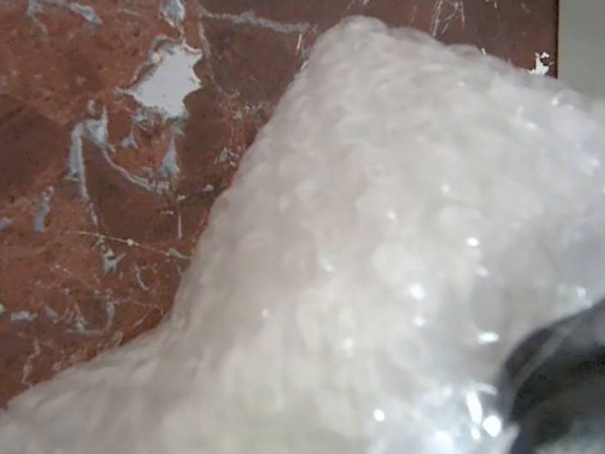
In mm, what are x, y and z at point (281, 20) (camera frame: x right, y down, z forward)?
(-7, -56, 164)

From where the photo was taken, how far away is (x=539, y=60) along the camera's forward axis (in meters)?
0.235

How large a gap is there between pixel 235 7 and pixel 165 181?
1.96 inches

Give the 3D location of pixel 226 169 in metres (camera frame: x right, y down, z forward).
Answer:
(-0.021, -0.015, 0.153)

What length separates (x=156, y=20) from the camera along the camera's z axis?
0.142m

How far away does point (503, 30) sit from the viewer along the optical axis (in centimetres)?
22.2

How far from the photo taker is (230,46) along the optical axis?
154 millimetres

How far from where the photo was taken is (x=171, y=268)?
144 mm

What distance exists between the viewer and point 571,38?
23.5 centimetres

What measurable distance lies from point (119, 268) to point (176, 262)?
0.048 feet

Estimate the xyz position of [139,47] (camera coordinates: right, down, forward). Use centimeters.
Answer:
(-4.1, -4.2, 13.9)

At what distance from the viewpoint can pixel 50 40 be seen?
0.127 metres

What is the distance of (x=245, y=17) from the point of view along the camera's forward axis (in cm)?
15.6

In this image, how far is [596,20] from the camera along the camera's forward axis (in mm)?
229
